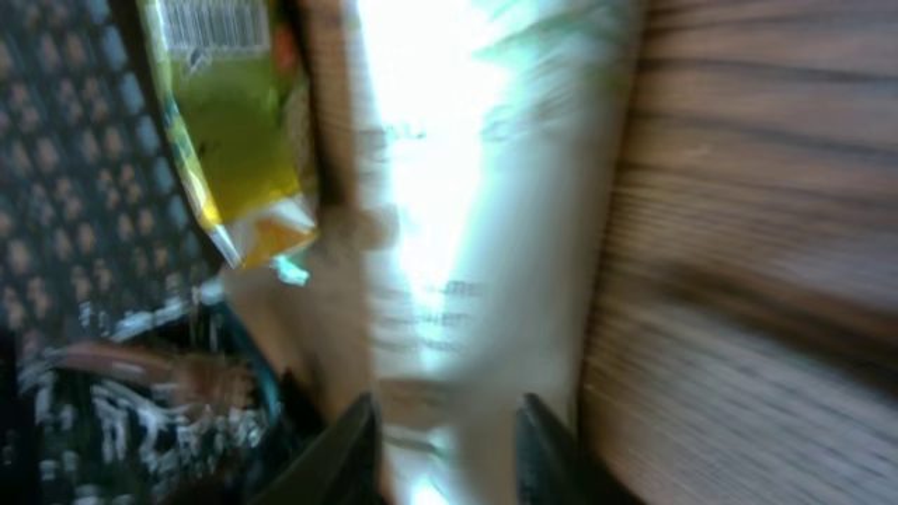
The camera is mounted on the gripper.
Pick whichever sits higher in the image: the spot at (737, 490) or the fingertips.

the fingertips

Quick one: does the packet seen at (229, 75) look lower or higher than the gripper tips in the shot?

higher

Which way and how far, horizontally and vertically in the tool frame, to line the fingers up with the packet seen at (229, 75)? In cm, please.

left: 8.5 and up: 6.0

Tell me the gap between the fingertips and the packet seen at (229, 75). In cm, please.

15.7

